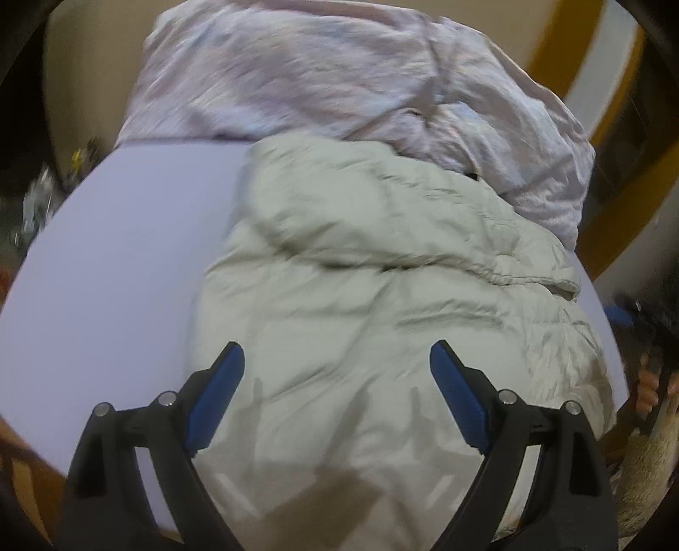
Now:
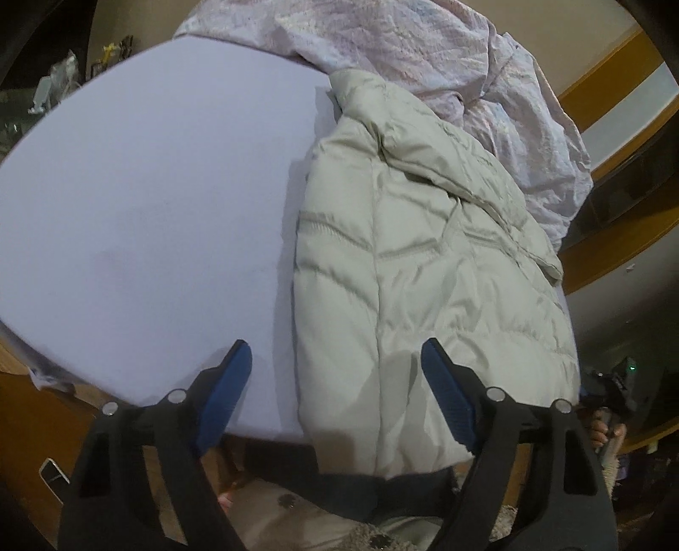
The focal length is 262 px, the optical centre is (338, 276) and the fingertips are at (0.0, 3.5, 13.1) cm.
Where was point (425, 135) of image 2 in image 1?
[337, 204]
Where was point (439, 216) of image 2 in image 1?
[354, 316]
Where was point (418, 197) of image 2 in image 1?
[319, 303]
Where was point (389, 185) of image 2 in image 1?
[278, 301]
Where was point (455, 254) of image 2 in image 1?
[367, 369]
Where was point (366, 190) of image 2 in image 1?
[248, 320]
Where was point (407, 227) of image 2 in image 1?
[290, 360]
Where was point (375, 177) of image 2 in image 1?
[265, 294]
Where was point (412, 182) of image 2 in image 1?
[325, 275]
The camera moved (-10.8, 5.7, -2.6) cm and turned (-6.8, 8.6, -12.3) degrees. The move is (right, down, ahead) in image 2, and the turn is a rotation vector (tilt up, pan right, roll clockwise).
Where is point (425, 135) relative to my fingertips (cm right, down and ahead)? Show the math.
Match in image 1: (337, 204)
Lens distortion: too large to triangulate
Depth: about 22.8 cm
Right of the camera: about 8.9 cm
Down from the camera: about -14.4 cm
Offset = (right, down, depth) - fingertips = (8.9, -14.4, 22.8) - (0.0, 3.5, 13.1) = (8.9, -17.9, 9.7) cm
Would closing now pinch that exact spot? no
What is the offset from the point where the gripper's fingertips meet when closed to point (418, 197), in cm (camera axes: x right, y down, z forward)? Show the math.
Match in image 1: (319, 303)
Lens distortion: small
Without the rotation = (319, 303) rotated by (6.8, -8.6, 12.3) degrees = (277, 263)
Disparity in x = 277 - 418 = -141 px
Pixels from centre = 277 - 338 = -61 px
Depth = (focal length * move right - pixels from centre * move ahead) / disparity = (262 * (-10.8) - (-61) * (-2.6)) / (-141) = (-2829.6 - 158.6) / (-141) = -2988.2 / (-141) = 21.2 cm
Right of the camera: about 6.9 cm
Down from the camera: about -6.9 cm
Offset = (right, down, depth) - fingertips = (6.9, -6.9, 21.2) - (0.0, 3.5, 13.1) = (6.9, -10.4, 8.1) cm
Would closing now pinch that exact spot? no
